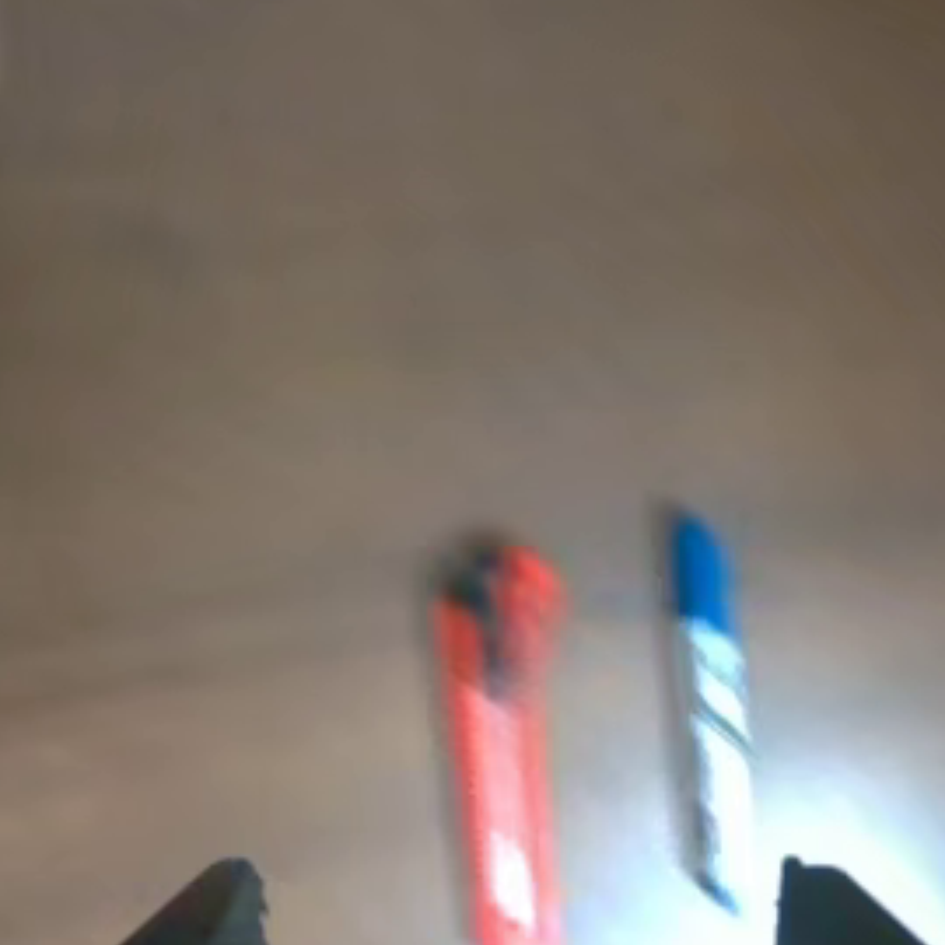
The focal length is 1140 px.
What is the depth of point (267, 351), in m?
0.39
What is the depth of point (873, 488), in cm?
44.9
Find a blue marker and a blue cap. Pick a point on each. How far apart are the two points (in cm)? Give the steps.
Blue marker: at (705, 645), depth ≈ 41.5 cm
Blue cap: at (698, 554), depth ≈ 41.5 cm
Difference in the image plane ≈ 3.3 cm
Depth difference = 41.5 - 41.5 = 0.0 cm
Total distance = √(difference in the image plane² + depth difference²) = √(3.3² + 0.0²) = 3.3 cm
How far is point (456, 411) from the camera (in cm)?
40.6
